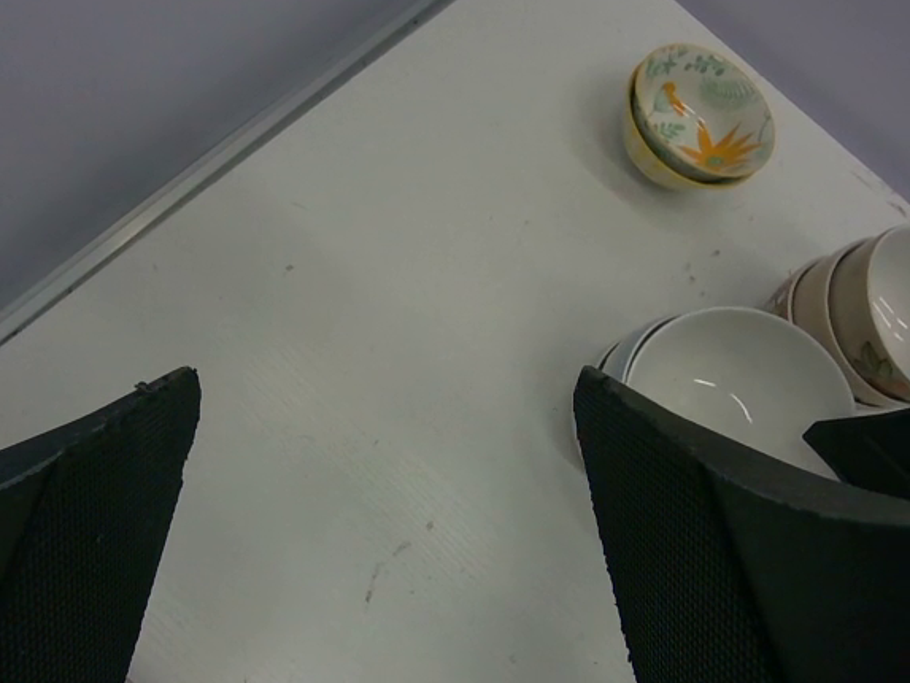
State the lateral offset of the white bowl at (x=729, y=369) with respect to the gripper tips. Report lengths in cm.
20.2 cm right or so.
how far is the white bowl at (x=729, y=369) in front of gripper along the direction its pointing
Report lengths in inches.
About 5.6 in.
